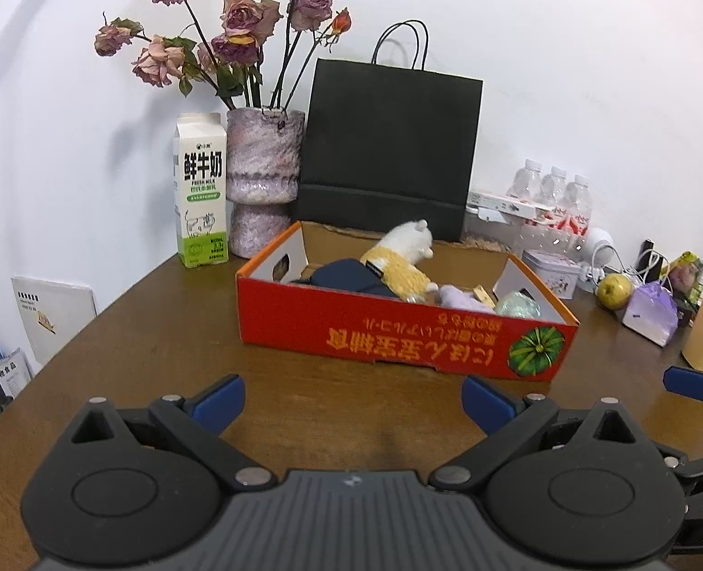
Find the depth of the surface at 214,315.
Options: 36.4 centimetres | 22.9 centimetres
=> 36.4 centimetres
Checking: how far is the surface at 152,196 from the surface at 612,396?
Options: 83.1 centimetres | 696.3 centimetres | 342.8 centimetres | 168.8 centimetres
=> 83.1 centimetres
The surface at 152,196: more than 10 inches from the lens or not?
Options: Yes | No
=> Yes
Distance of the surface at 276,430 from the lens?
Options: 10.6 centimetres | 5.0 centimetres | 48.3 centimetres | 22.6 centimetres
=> 22.6 centimetres
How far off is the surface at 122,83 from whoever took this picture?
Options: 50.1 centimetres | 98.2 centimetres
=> 50.1 centimetres
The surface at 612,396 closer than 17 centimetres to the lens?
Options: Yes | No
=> No
